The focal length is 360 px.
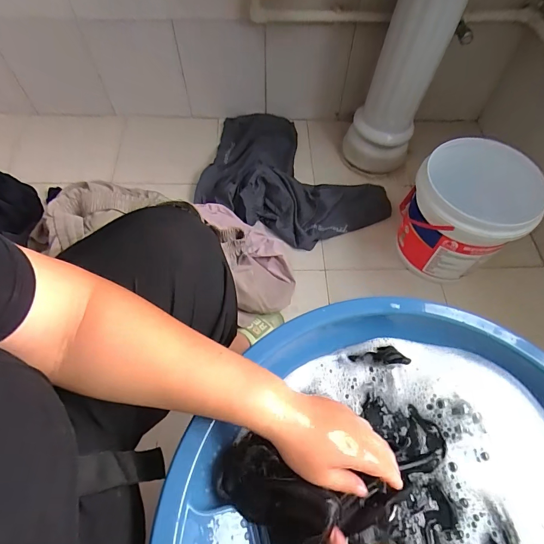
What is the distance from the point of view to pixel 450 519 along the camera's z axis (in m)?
0.372

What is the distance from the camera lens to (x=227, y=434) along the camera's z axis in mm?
387

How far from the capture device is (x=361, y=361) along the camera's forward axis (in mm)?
456

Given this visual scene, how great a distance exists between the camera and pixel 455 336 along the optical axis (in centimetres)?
44.1

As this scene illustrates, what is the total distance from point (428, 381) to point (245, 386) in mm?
247

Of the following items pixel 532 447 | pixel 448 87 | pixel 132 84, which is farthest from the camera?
pixel 132 84

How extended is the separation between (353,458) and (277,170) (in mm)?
878

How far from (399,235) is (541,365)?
0.581m

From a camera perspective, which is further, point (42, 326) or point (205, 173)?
point (205, 173)

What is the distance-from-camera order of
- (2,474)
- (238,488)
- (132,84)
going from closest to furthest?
(2,474), (238,488), (132,84)

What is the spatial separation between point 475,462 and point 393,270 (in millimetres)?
619

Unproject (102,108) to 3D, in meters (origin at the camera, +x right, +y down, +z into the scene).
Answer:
(-0.586, -0.563, 1.267)

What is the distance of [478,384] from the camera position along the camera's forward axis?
1.403ft

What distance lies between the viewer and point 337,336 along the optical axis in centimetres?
44.0

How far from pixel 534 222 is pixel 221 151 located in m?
0.841

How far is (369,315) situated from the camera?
435 millimetres

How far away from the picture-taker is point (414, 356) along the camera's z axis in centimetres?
45.1

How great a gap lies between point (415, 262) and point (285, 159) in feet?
1.604

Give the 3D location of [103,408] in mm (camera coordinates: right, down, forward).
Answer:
(-172, 139, 366)

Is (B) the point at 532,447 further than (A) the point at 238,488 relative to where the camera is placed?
Yes

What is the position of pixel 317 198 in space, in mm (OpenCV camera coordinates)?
(128, -205, 1014)

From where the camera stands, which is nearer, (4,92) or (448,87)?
(448,87)

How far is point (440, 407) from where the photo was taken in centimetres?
42.0
